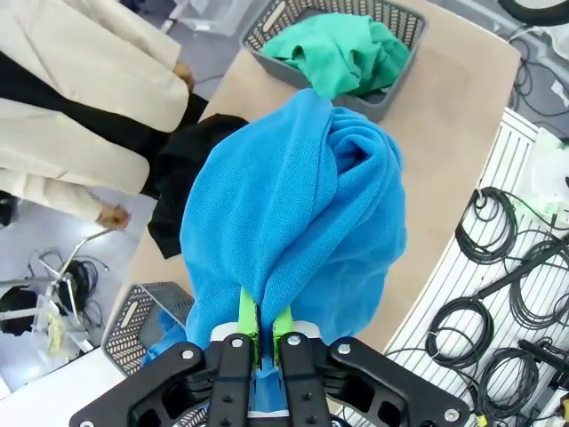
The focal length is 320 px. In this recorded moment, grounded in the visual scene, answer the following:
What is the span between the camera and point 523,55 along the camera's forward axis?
1.263 meters

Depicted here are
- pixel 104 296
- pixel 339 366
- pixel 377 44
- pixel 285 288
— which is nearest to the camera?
pixel 339 366

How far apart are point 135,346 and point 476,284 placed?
84.3 cm

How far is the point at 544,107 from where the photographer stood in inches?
48.70

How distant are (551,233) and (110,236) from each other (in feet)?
6.971

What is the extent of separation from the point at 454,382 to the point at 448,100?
670mm

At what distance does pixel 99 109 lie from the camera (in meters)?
0.611

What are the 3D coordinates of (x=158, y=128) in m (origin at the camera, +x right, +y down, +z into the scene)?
(-0.322, -0.223, 0.771)

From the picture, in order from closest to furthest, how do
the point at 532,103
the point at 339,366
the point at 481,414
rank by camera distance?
the point at 339,366 → the point at 481,414 → the point at 532,103

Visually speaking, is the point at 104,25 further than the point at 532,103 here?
No

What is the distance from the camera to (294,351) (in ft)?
0.320

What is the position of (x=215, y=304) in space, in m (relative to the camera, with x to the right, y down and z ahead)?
(-0.031, 0.040, 0.140)

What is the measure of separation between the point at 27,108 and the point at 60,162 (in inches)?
6.14

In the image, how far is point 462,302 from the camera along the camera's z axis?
66.4cm

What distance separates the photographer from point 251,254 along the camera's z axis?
4.99 inches

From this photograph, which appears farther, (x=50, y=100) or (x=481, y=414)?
(x=481, y=414)

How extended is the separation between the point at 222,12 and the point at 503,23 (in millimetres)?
1692

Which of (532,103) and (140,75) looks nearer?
(140,75)

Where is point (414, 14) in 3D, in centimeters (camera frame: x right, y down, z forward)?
(23.9, -36.5, 47.4)

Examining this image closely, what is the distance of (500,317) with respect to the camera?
644mm

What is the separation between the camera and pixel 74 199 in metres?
0.698

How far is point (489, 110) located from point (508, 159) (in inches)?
7.46

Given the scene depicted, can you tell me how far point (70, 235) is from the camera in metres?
1.924
